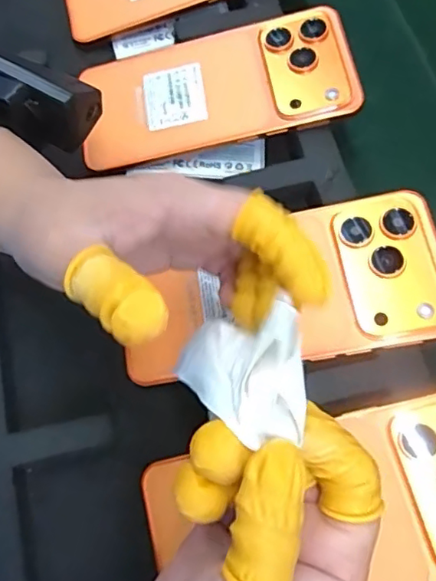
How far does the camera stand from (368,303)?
0.280 metres

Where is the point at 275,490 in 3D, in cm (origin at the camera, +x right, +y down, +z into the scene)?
(1.5, 5.5, 16.2)

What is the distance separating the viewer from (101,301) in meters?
0.170

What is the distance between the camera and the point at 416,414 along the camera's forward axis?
0.869 ft

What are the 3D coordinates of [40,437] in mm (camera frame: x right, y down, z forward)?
(-86, 69, 263)

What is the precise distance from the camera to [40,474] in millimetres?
278

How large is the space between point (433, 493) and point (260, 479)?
124 millimetres

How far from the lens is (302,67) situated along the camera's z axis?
0.322m

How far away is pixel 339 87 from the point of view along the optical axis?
1.036ft

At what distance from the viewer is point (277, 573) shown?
15.7 cm

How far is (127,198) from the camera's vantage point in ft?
0.652

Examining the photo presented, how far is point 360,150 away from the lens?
1.186ft

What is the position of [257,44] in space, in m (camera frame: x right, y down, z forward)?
(0.022, -0.149, 0.328)

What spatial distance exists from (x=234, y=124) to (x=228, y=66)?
4.0 cm
